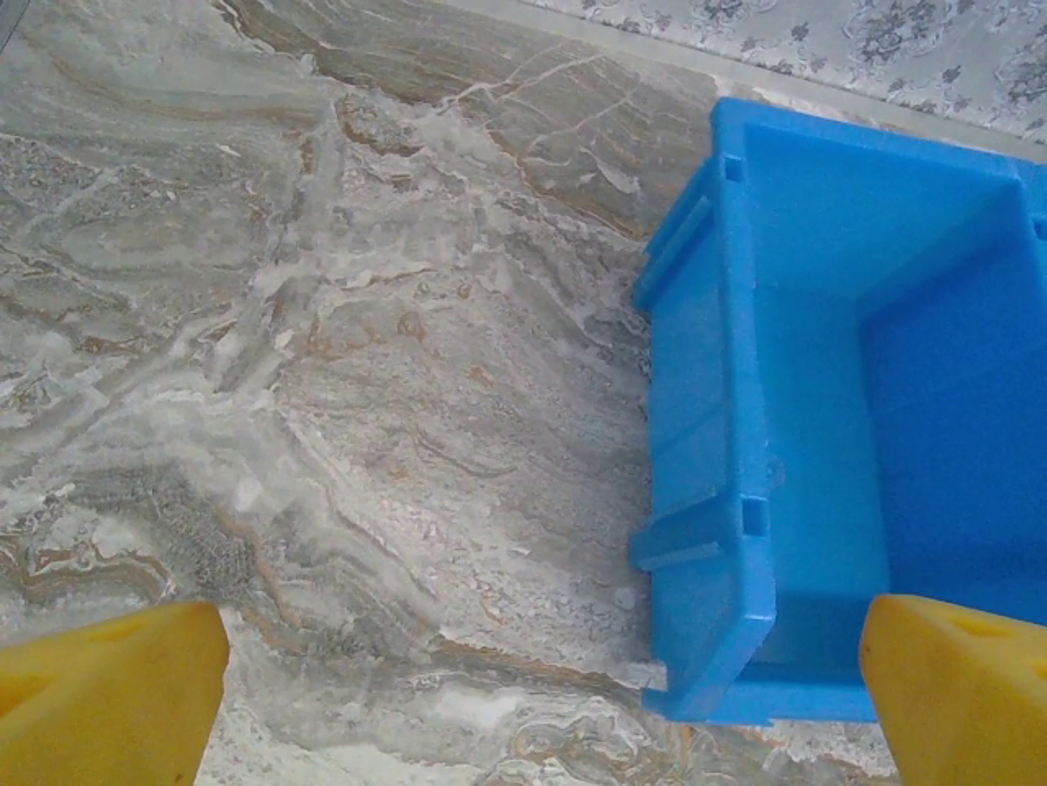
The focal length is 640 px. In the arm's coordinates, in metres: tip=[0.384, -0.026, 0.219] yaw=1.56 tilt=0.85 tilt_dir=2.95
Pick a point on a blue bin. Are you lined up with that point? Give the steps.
Blue bin: at (841, 282)
Where the gripper would land if lowered vertically: (447, 647)
Offset right in the picture ~ 0.209 m
Offset up in the picture ~ 0.189 m
Picture right, in the arm's axes = (cos(yaw), sin(yaw)) = (cos(1.56), sin(1.56)) = (0.011, 1.000)
Picture up, in the arm's axes = (-sin(yaw), cos(yaw)) = (-1.000, 0.011)
Move = offset right * picture right + offset up * picture up = 0.209 * (0.011, 1.000) + 0.189 * (-1.000, 0.011) = (-0.187, 0.211) m
Target = tip + move = (0.384, -0.026) + (-0.187, 0.211) = (0.197, 0.185) m
Length of the move = sqrt((-0.187)**2 + 0.211**2) = 0.282 m
Lined up (within 0.02 m)? 0.282 >= 0.02, so no
